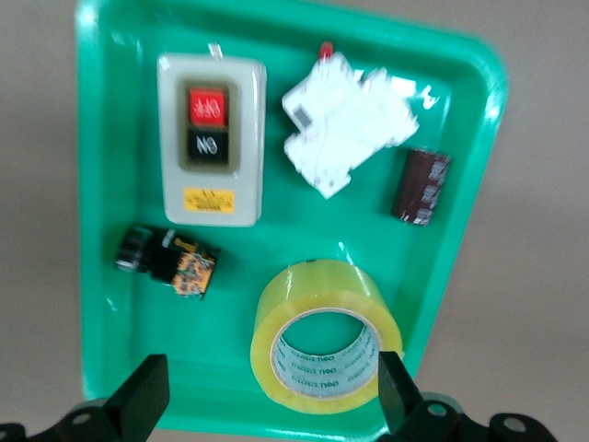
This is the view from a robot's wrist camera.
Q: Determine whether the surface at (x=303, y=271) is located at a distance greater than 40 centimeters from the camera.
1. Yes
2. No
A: 2. No
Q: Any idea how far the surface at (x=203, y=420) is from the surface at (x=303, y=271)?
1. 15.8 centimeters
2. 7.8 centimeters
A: 1. 15.8 centimeters
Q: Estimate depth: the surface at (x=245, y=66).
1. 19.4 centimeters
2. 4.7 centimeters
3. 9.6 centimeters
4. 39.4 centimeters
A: 1. 19.4 centimeters
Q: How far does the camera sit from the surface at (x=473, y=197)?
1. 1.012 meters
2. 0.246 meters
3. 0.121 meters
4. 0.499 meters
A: 2. 0.246 meters
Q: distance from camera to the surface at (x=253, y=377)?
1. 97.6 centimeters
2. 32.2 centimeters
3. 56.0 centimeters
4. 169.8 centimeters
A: 2. 32.2 centimeters
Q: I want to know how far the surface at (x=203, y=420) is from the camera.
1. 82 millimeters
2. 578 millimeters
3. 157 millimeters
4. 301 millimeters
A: 4. 301 millimeters
